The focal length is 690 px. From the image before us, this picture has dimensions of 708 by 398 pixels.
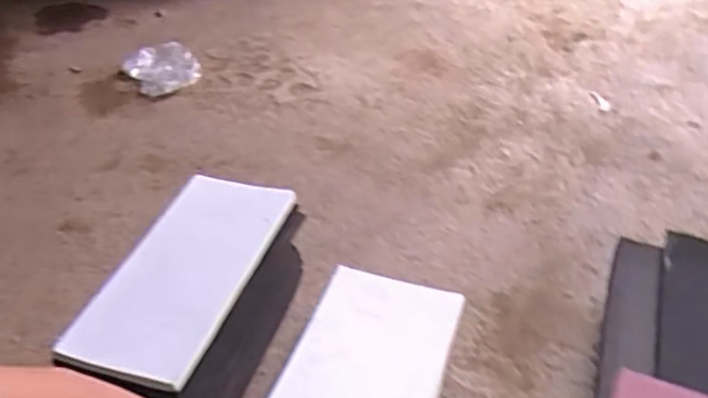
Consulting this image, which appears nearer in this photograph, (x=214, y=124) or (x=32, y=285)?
(x=32, y=285)

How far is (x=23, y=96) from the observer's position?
1.29 meters

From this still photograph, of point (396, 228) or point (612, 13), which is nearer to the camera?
point (396, 228)

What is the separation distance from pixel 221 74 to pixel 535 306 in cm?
78.4

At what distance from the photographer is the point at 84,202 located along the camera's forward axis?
1052 mm

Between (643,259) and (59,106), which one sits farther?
(59,106)

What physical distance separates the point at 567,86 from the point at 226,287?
36.57 inches

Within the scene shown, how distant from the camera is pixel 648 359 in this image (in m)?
0.78

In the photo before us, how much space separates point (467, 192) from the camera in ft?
3.58

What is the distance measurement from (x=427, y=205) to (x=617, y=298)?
0.33 metres

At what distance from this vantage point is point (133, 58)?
4.467ft

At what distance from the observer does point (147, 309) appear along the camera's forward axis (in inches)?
25.69

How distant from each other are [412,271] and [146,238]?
0.36m

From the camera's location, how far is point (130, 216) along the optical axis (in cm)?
103.0

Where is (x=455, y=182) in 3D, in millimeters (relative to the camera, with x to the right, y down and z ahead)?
(164, -26, 1115)

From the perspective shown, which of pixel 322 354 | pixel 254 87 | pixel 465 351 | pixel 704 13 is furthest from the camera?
pixel 704 13

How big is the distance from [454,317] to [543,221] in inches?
12.66

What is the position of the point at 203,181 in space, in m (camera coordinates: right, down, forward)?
(-0.178, -0.021, 0.814)

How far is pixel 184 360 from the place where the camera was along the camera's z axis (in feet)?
2.05

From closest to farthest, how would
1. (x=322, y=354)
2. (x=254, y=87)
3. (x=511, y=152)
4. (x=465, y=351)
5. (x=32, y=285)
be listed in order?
(x=322, y=354), (x=465, y=351), (x=32, y=285), (x=511, y=152), (x=254, y=87)

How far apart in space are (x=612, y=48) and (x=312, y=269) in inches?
36.77

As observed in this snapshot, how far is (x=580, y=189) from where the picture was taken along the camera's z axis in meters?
1.08

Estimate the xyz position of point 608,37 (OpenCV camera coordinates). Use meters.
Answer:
(0.565, -0.360, 1.539)
